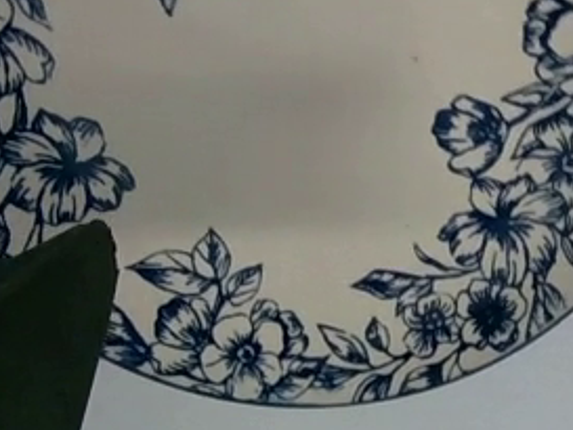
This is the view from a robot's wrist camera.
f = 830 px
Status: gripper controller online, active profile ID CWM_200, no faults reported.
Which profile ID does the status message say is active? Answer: The active profile ID is CWM_200.
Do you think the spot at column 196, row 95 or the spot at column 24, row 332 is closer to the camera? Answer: The spot at column 24, row 332
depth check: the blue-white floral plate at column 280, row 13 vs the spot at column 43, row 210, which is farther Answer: The spot at column 43, row 210
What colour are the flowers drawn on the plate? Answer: Dark blue outlines and shading
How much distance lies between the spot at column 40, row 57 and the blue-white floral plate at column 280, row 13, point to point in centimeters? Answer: Approx. 6.9 centimeters
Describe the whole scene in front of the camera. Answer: A pale plate decorated with dark blue flowers and leaves around its edge fills most of the view. It rests on a plain, light surface that shows at the bottom. A dark gripper finger comes in from the lower left.
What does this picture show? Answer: It shows a close view of a pale plate with a blue floral border, with part of a dark gripper finger at the left edge.
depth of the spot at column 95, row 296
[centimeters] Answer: Approx. 14.6 centimeters
